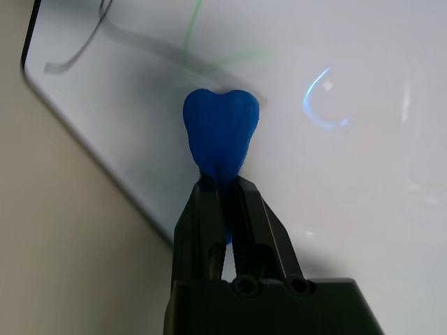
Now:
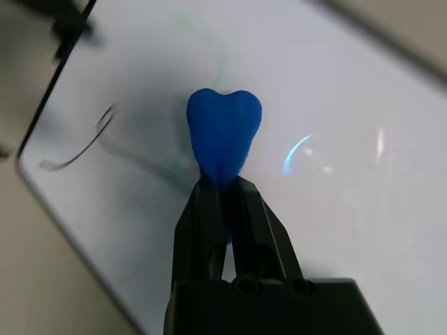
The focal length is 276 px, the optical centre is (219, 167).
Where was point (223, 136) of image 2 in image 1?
moved
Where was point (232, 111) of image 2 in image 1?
moved
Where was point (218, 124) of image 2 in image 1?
moved
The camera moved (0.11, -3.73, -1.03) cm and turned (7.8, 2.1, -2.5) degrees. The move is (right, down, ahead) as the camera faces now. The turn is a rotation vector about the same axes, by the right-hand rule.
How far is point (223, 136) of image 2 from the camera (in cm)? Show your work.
In image 1: it moved, so can't triangulate
Depth ≈ 12.1 cm
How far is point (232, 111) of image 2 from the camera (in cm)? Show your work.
In image 1: it moved, so can't triangulate
Depth ≈ 12.2 cm
